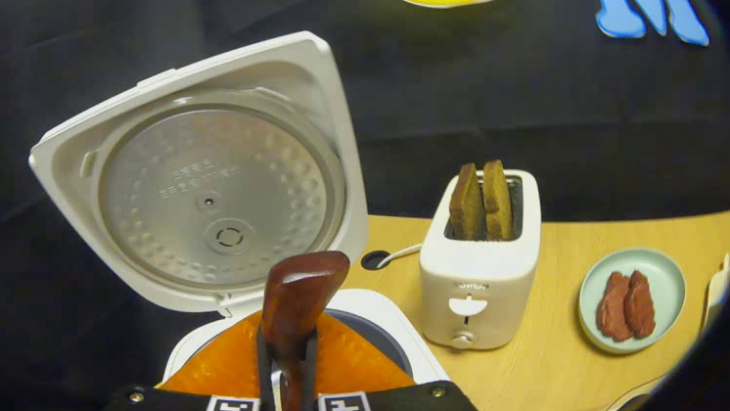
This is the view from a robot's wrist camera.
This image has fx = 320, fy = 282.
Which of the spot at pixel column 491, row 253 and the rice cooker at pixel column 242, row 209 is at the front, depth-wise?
the rice cooker at pixel column 242, row 209
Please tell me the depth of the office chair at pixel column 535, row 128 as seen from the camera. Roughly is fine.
not found
